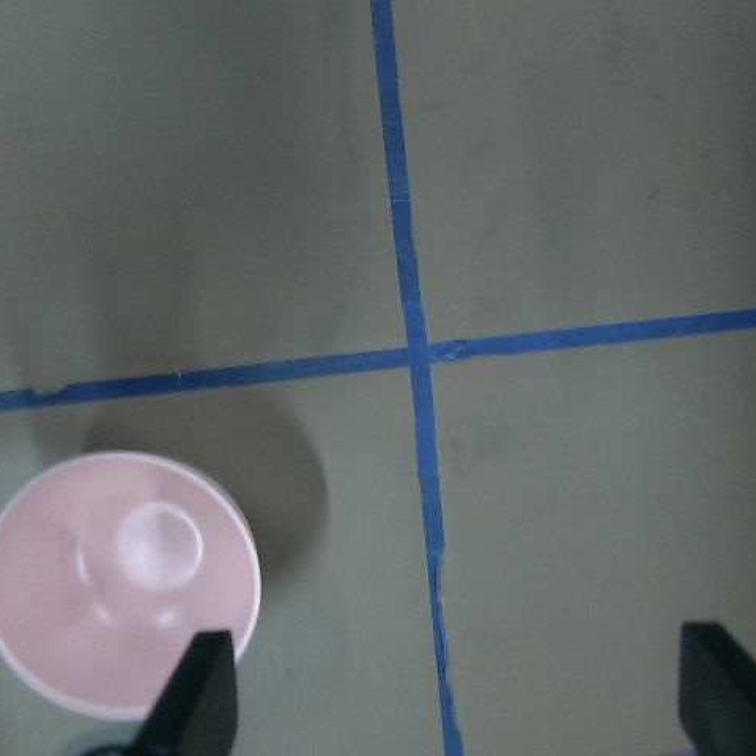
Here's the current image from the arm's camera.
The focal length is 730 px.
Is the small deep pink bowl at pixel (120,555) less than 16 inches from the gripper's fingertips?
yes

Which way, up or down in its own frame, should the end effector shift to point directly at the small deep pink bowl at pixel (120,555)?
down

